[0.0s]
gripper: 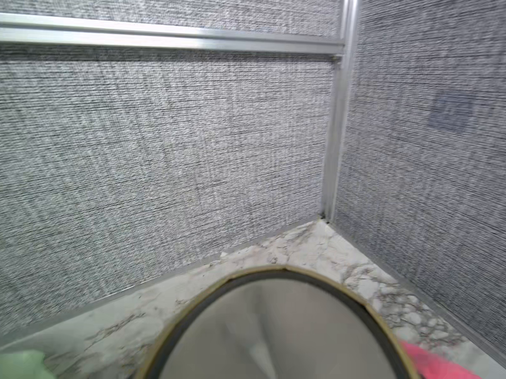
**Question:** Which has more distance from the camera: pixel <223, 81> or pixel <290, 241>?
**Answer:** Pixel <290, 241>.

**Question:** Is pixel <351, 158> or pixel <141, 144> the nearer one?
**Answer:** Pixel <141, 144>.

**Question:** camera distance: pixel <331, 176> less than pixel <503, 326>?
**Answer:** No.

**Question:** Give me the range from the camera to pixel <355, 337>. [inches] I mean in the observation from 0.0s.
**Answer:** 3.3 inches.

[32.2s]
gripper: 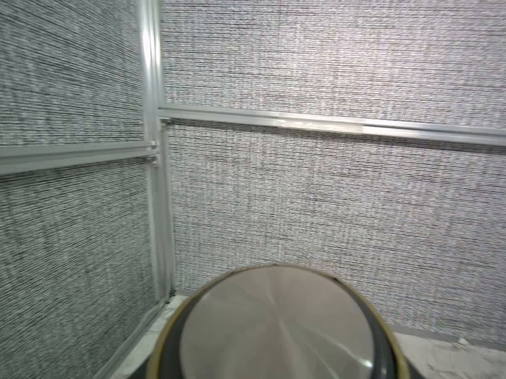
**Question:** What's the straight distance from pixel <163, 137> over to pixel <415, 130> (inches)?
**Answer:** 22.7 inches.

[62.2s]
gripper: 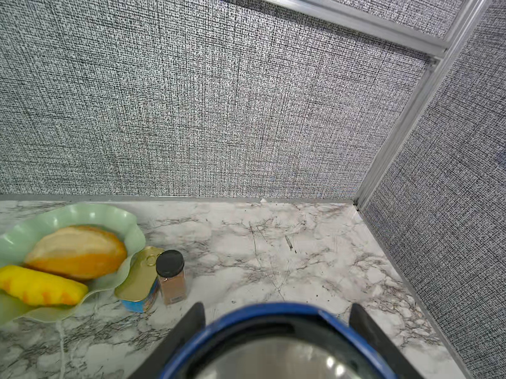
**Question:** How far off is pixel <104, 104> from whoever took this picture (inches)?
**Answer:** 19.3 inches.

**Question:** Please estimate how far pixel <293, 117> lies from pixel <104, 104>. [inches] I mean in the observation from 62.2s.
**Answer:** 17.0 inches.

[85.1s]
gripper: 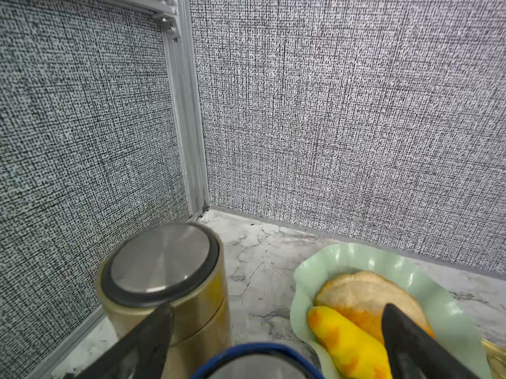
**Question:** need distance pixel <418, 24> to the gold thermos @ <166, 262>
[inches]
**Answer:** 17.5 inches.

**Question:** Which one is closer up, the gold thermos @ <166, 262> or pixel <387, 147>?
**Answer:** The gold thermos @ <166, 262>.

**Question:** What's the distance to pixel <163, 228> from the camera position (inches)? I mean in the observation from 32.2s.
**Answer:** 23.9 inches.

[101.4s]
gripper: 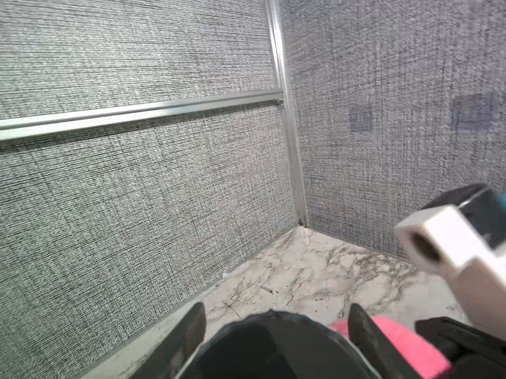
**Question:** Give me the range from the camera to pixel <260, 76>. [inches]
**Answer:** 27.7 inches.

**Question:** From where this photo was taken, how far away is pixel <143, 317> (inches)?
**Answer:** 22.8 inches.

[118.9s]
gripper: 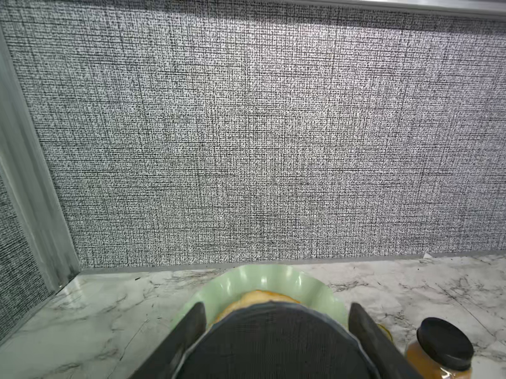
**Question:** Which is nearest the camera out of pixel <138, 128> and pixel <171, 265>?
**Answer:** Pixel <138, 128>.

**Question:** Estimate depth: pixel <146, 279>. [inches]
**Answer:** 16.9 inches.

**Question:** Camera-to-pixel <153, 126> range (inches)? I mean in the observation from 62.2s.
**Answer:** 20.9 inches.

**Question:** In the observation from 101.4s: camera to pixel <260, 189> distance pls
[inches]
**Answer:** 29.9 inches.

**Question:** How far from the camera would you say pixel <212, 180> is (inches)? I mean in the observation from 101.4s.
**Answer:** 25.7 inches.

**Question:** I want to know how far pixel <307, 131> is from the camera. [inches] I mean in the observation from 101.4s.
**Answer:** 28.5 inches.

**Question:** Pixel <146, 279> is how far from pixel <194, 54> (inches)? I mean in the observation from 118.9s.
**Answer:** 15.7 inches.

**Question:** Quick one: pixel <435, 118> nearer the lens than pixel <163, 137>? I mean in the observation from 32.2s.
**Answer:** Yes.

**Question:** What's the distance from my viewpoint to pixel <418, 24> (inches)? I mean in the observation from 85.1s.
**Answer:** 11.9 inches.

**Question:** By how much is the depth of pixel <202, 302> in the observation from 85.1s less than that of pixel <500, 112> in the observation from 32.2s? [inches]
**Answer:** 11.3 inches.

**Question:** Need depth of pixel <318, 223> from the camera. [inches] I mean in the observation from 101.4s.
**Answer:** 32.1 inches.

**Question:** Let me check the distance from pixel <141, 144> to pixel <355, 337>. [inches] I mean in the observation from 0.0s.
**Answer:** 18.6 inches.

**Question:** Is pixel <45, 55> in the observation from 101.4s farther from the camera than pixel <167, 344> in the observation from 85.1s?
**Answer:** Yes.

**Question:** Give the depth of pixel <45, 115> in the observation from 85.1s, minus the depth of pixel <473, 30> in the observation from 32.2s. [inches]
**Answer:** -3.7 inches.

